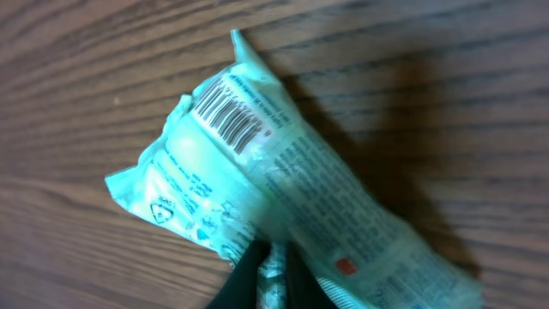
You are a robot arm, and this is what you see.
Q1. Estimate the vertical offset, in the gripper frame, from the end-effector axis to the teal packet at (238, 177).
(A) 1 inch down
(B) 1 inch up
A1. B

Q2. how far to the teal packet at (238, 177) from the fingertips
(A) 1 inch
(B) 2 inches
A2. A

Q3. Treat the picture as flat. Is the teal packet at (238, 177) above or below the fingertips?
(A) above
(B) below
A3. A

